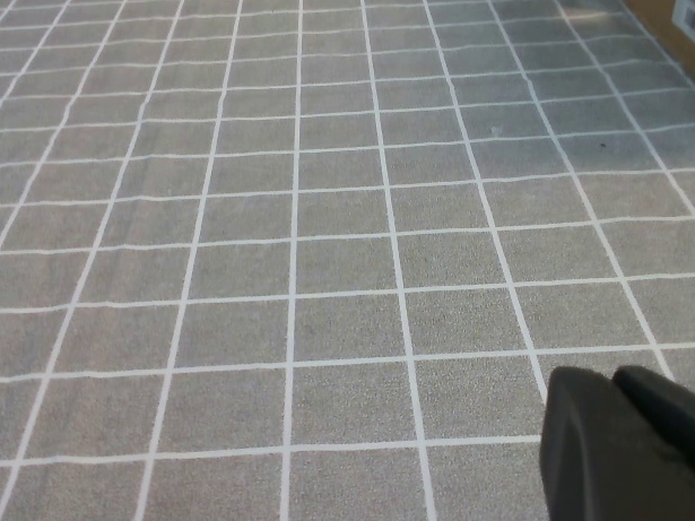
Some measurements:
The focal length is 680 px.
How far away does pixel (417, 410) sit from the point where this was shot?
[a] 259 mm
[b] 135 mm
a

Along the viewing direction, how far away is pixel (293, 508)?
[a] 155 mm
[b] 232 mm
b

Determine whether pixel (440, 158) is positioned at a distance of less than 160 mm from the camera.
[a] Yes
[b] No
b

